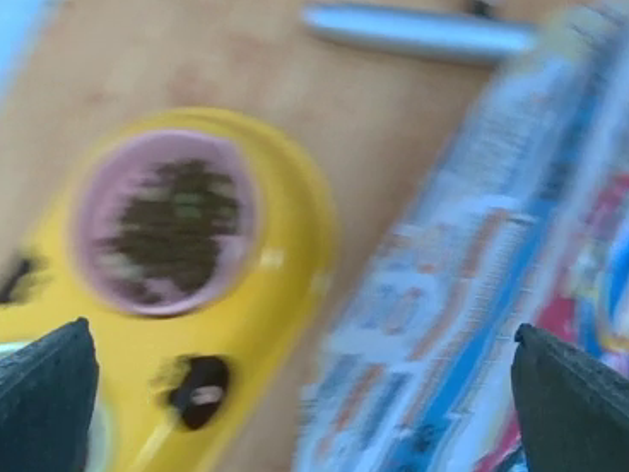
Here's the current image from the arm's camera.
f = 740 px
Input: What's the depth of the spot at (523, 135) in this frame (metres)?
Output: 0.305 m
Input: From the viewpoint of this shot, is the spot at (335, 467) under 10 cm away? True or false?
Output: false
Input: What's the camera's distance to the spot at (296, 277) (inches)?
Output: 19.5 in
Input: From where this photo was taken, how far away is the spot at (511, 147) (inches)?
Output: 12.1 in
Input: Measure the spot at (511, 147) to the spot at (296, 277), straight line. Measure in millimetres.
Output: 221 mm
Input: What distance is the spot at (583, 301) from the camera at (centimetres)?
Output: 25.2 cm
